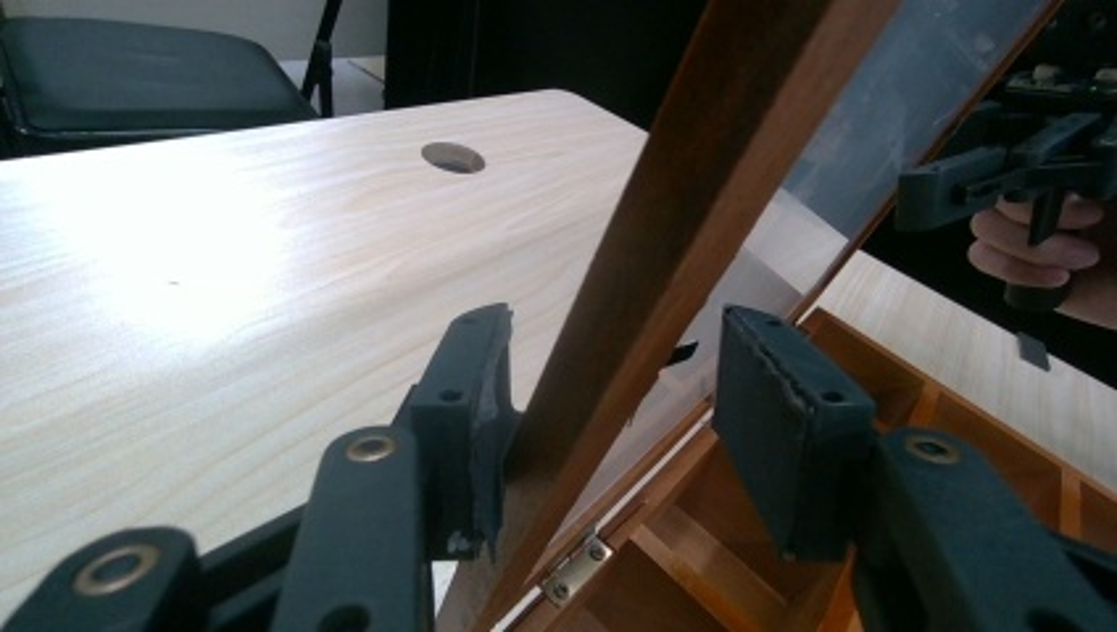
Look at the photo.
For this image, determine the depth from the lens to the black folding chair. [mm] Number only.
793

